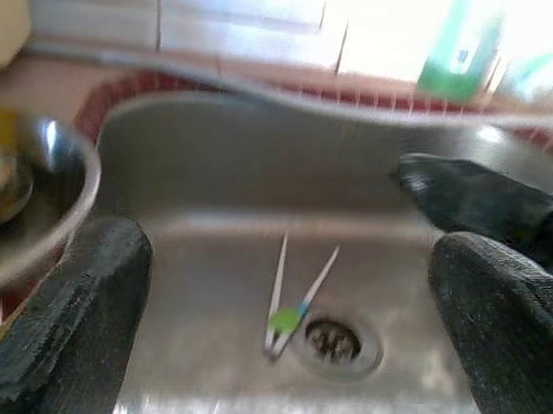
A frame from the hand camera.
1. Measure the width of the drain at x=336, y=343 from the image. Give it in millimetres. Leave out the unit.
72
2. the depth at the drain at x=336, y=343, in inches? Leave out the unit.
15.6
